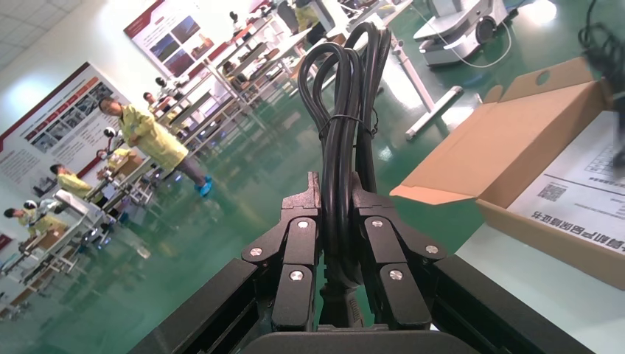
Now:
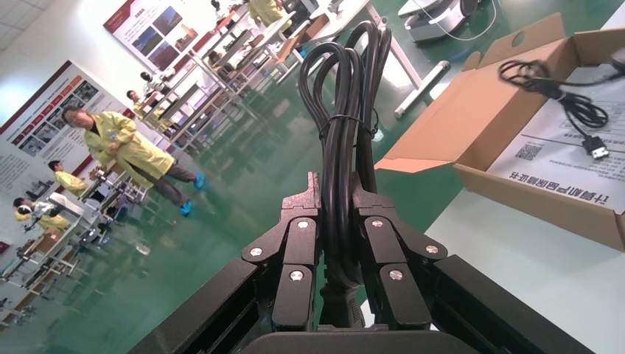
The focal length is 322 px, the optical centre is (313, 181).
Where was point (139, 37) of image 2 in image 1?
[157, 44]
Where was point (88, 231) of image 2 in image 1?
[90, 231]
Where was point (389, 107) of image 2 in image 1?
[400, 127]
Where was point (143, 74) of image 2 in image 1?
[158, 79]
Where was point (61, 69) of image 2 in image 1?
[79, 70]
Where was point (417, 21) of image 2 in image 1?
[432, 46]
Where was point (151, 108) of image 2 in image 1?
[163, 113]
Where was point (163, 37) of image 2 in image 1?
[180, 45]
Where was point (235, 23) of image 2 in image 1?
[251, 35]
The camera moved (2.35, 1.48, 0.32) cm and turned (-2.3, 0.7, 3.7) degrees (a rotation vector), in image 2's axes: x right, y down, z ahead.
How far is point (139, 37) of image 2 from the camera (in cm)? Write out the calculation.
Match in image 1: (157, 44)
Lens distortion: small
Without the rotation = (157, 44) rotated by (2.3, -0.7, -3.7) degrees = (140, 38)
Shift in x = 140 - 139 = 1 px, too small to triangulate
Depth ~ 593.5 cm
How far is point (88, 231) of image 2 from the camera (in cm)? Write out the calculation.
Match in image 1: (90, 231)
Lens distortion: small
Without the rotation = (90, 231) rotated by (2.3, -0.7, -3.7) degrees = (89, 233)
Shift in y = 233 - 231 = 2 px, too small to triangulate
Depth ~ 550.8 cm
